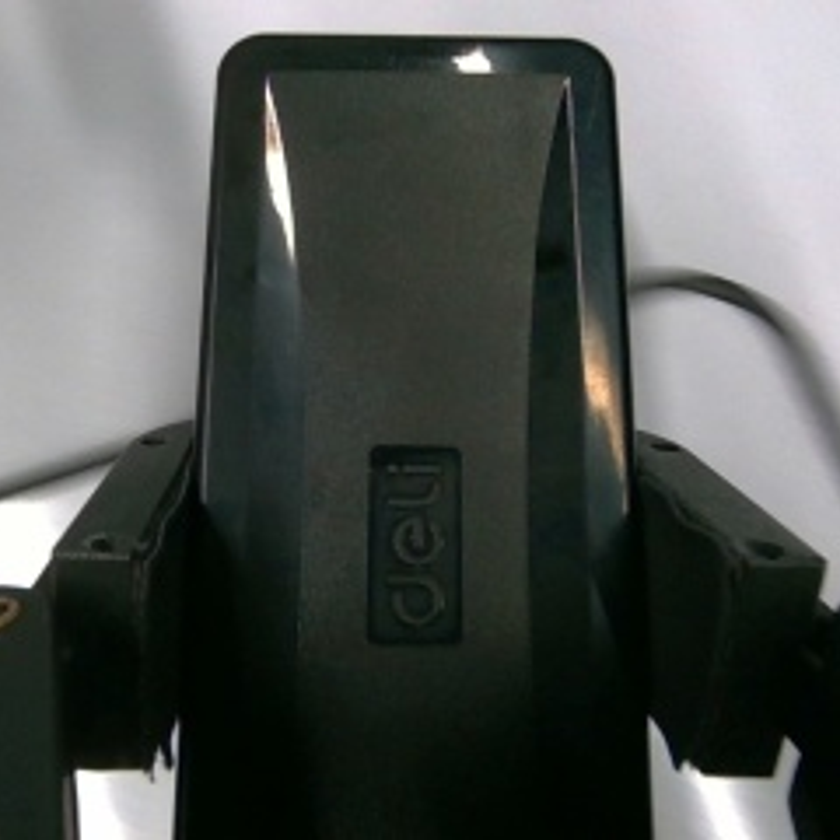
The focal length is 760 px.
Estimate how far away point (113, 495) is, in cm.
7.3
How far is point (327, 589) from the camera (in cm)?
7.3
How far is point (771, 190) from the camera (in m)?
0.128
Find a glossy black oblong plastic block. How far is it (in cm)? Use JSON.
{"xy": [418, 708], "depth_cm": 7.0}
